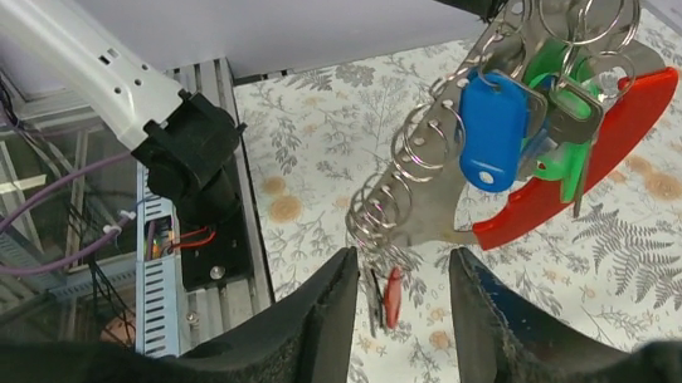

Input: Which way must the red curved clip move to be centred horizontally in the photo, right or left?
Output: Left.
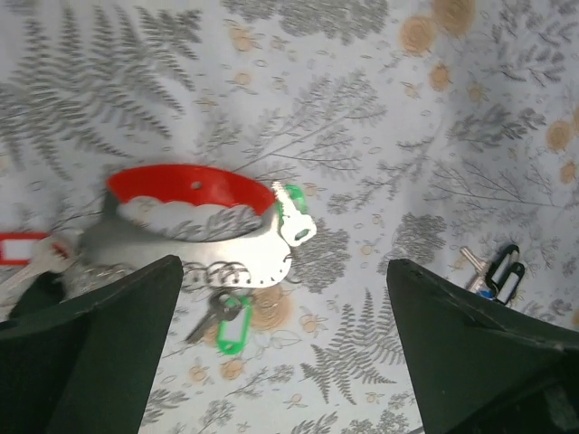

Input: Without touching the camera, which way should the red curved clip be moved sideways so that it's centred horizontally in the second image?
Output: Right.
